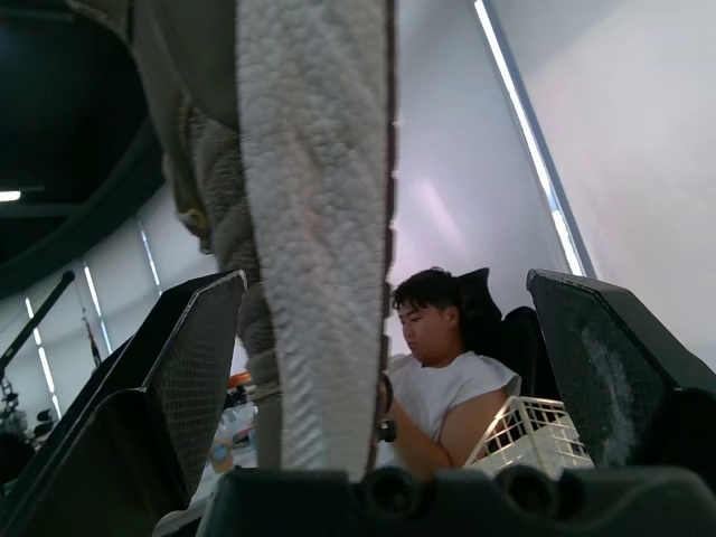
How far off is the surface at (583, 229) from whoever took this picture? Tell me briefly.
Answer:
Somewhere near 1030 millimeters.
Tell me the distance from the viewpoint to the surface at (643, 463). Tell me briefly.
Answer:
It's about 65 millimeters away.
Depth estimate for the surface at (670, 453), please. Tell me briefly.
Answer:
Somewhere near 63 millimeters.
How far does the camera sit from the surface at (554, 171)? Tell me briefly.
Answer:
Estimated at 1066 millimeters.
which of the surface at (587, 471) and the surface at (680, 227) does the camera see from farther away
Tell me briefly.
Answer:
It would be the surface at (680, 227).
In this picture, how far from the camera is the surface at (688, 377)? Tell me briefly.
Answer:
Maybe 60 millimeters.
